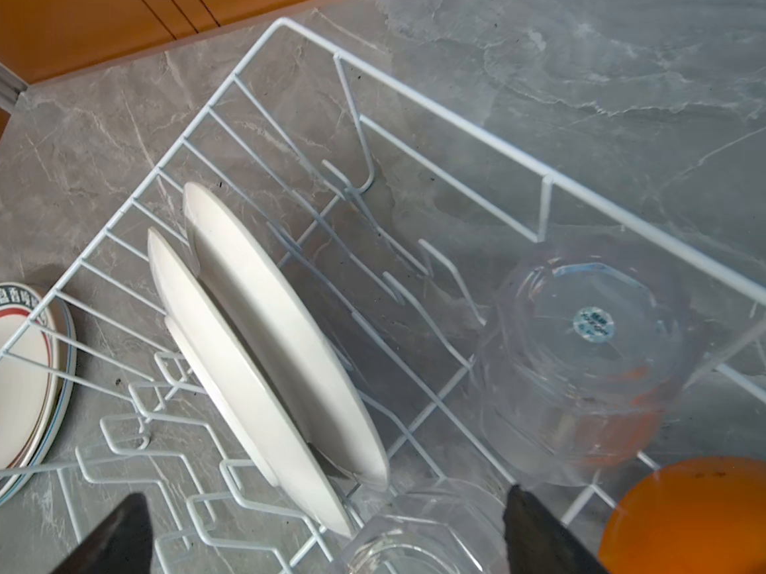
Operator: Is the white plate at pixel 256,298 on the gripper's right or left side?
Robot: Left.
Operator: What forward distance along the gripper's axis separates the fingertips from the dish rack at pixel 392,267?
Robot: Approx. 23 centimeters.
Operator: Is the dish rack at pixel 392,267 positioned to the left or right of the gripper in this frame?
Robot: Right.
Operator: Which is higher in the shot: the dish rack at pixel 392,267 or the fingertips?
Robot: The dish rack at pixel 392,267.
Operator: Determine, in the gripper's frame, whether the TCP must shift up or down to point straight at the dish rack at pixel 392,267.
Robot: Down.
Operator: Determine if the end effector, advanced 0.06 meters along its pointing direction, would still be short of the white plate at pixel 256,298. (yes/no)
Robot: Yes.
